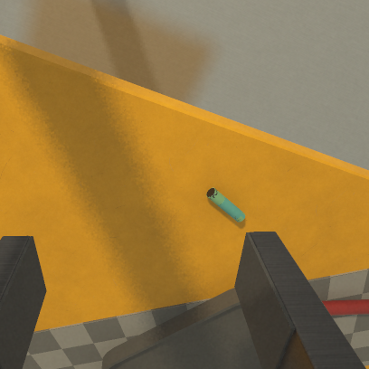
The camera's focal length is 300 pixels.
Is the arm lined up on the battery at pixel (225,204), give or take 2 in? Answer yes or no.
No.
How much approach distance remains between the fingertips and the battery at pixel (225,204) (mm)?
Something like 150 mm.
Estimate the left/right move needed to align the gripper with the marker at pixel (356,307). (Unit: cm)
25 cm right, roughly.
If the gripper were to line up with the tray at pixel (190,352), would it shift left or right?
Confirmed: right.
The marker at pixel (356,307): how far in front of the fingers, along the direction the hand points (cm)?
About 15 cm, forward only.
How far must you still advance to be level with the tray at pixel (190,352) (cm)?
16 cm.
